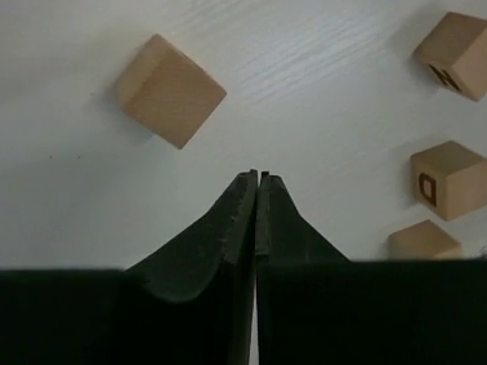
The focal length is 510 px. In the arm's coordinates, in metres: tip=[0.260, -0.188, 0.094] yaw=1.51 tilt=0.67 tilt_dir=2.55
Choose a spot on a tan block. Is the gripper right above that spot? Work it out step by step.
Tan block: pixel (165, 92)
Going straight down, the gripper lands at: (208, 125)
Offset right in the picture ≈ -0.016 m
Offset up in the picture ≈ 0.015 m
Picture right, in the arm's axes = (cos(yaw), sin(yaw)) = (cos(1.51), sin(1.51)) = (0.061, 0.998)
Picture up, in the arm's axes = (-sin(yaw), cos(yaw)) = (-0.998, 0.061)
Move = offset right * picture right + offset up * picture up = -0.016 * (0.061, 0.998) + 0.015 * (-0.998, 0.061) = (-0.016, -0.015) m
New position = tip + move = (0.260, -0.188) + (-0.016, -0.015) = (0.244, -0.203) m
Length of the move = sqrt((-0.016)^2 + (-0.015)^2) = 0.022 m
Lined up (within 0.02 m)? 0.022 >= 0.02, so no
